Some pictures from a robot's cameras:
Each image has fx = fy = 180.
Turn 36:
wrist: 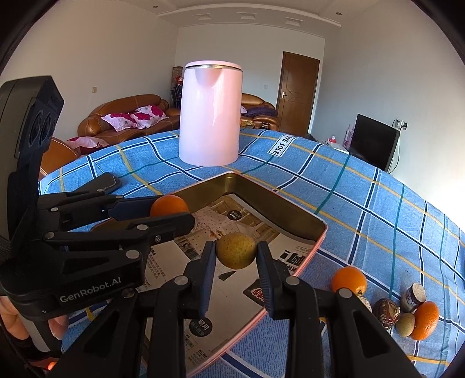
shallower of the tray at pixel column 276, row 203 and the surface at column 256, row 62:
The tray at pixel column 276, row 203
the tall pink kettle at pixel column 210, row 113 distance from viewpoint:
30.6cm
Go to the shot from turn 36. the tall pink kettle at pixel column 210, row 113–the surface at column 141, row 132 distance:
199.9cm
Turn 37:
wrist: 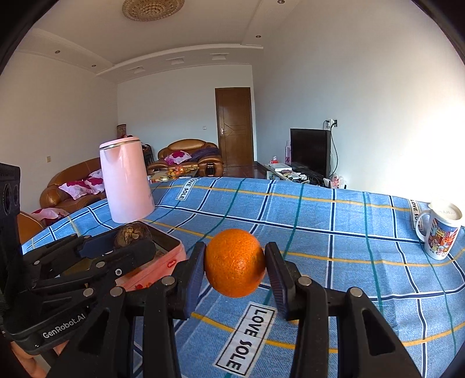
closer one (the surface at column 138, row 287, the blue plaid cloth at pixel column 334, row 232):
The surface at column 138, row 287
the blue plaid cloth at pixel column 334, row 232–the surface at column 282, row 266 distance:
27.7cm
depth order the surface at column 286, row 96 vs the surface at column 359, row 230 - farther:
The surface at column 286, row 96
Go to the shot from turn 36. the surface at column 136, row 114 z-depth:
206.3cm
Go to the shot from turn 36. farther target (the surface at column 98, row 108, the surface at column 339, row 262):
The surface at column 98, row 108
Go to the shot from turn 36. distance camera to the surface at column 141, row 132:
185.0cm
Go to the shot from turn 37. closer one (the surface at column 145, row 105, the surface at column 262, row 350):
The surface at column 262, row 350
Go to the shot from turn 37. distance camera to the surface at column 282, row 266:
8.9cm
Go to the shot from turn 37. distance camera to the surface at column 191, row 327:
16.0cm
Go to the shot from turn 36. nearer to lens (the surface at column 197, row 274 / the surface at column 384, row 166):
The surface at column 197, row 274
